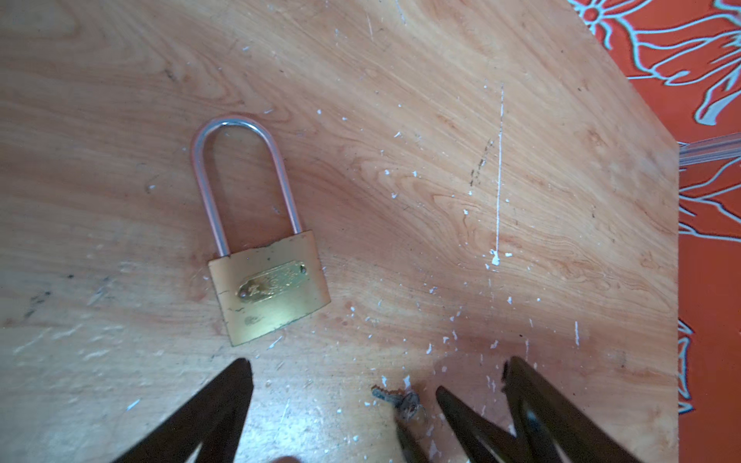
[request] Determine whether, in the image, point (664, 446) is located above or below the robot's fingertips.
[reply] below
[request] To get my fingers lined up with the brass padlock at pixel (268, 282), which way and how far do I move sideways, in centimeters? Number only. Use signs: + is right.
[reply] -5.9
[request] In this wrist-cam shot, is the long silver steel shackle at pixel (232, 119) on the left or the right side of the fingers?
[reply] left
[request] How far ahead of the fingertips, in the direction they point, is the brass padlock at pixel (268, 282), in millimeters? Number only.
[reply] 55
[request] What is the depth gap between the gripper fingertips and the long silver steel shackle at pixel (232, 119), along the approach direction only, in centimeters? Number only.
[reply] 9.8
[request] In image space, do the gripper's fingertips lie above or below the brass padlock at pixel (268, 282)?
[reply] below
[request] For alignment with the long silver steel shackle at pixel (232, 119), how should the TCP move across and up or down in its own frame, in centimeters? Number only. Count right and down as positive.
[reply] [-8.1, -7.0]
